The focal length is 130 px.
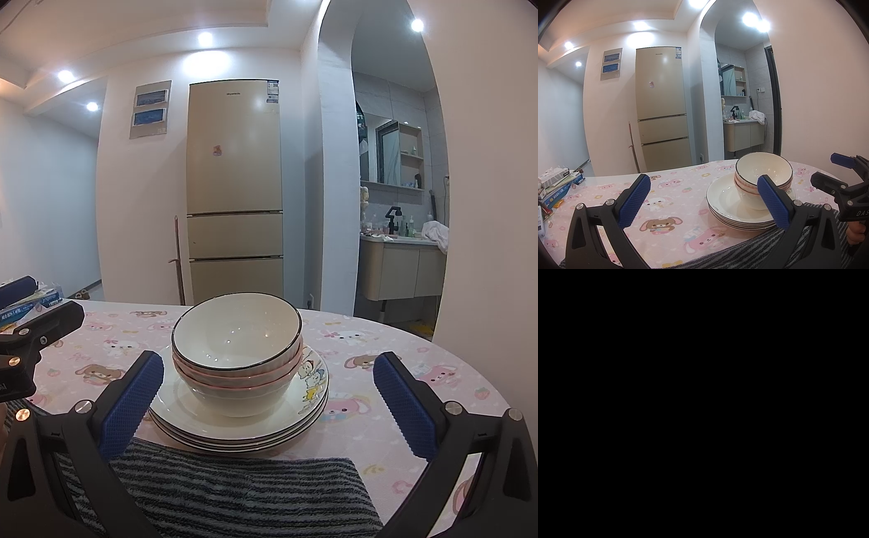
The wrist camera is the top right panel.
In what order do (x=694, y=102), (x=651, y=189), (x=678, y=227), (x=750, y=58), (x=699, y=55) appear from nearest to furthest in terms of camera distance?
(x=678, y=227)
(x=651, y=189)
(x=699, y=55)
(x=694, y=102)
(x=750, y=58)

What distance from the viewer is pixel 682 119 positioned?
132.6cm

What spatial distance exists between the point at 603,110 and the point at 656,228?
179.5cm

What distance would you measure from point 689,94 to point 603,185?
67.45 inches

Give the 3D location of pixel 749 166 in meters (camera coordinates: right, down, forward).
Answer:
(0.100, 0.060, 0.252)

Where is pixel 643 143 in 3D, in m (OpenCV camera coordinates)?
(-0.601, 0.055, 1.192)

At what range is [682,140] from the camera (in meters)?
1.349

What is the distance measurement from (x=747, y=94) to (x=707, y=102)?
1174 mm

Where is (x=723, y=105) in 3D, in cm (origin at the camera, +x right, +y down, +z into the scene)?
(27.0, -43.0, 163.3)

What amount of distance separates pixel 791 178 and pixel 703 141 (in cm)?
151.0

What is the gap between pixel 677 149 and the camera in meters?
1.338

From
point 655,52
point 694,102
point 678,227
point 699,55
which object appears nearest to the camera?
point 678,227

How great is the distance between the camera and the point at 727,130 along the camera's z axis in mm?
1720

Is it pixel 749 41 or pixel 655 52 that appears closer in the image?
pixel 655 52

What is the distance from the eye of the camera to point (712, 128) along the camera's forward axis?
5.153ft

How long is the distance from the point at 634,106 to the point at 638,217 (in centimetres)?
161.8

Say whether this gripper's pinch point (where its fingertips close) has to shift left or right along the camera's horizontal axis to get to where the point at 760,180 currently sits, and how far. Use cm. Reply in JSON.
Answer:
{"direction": "right", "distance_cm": 4.9}

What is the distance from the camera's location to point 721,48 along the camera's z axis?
195.3 cm

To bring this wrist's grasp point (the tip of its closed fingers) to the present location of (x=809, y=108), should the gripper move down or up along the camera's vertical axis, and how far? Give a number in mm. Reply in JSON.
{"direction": "up", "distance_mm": 180}

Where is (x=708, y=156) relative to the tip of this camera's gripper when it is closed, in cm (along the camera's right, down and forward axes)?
(7.3, 19.7, 147.6)

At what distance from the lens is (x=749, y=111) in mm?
2275

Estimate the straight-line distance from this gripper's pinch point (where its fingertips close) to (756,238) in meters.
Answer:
0.159

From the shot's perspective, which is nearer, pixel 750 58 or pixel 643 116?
pixel 643 116

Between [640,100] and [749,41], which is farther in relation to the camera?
[749,41]

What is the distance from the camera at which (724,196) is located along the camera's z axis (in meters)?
0.292

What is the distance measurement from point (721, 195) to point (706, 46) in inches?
68.68

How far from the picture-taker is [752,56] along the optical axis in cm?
201.4
